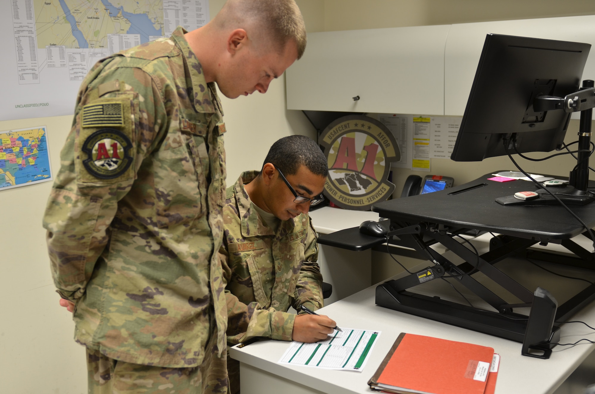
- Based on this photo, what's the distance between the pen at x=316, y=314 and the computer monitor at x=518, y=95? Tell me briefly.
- Somewhere around 0.72 meters.
